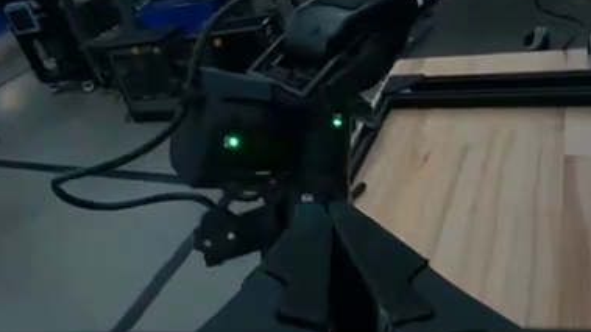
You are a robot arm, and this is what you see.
1. The spot at x=81, y=270 is how far from the camera? Roughly is fine.
2.0 m
2. Can you tell how far the spot at x=14, y=289 is from the camera? Roughly is fine.
2.1 m
3. From this vantage point, how far off is the spot at x=529, y=150? Roughly is fine.
0.7 m
